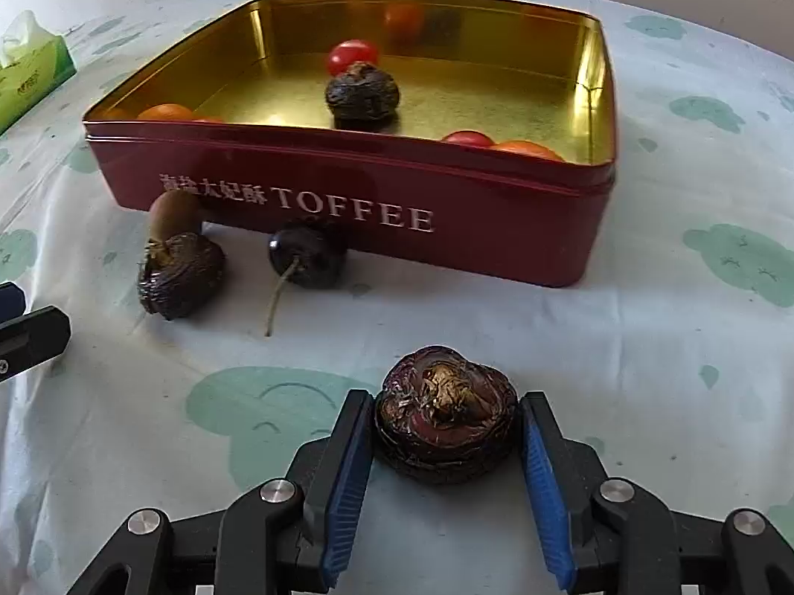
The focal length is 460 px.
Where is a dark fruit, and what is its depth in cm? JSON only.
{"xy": [446, 415], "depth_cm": 10.4}
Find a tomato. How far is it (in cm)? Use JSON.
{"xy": [355, 49], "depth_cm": 23.7}
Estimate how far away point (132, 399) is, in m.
0.126
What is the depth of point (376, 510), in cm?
11.1
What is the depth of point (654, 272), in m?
0.166
